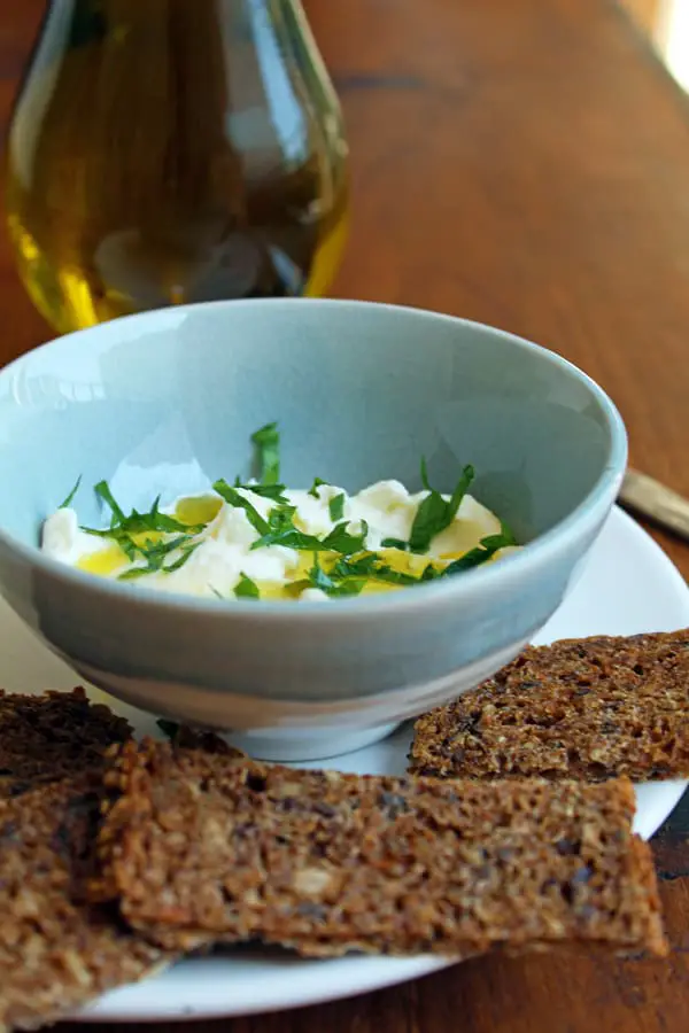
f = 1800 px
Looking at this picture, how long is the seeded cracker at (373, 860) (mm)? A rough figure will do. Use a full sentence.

A ruler laid along the seeded cracker at (373, 860) would read about 96 millimeters.

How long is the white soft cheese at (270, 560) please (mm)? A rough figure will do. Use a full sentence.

The real-world length of the white soft cheese at (270, 560) comes to approximately 96 millimeters.

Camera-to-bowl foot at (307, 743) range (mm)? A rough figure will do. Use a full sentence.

In this image, the depth of the bowl foot at (307, 743) is roughly 349 millimeters.

